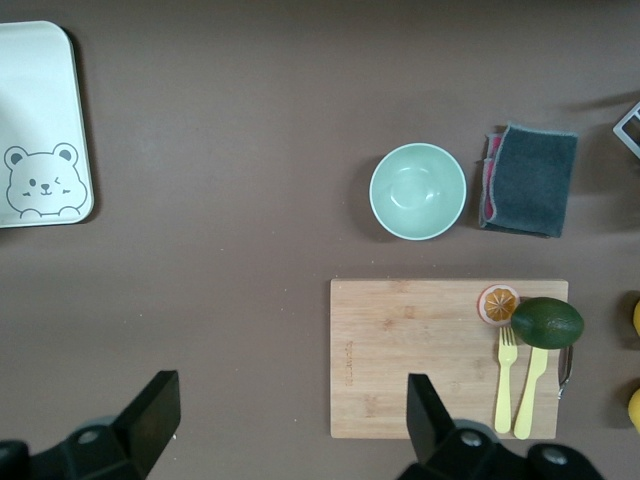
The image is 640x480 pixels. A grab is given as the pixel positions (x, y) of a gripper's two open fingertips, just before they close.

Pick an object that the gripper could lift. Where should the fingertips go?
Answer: [[544, 352], [547, 288]]

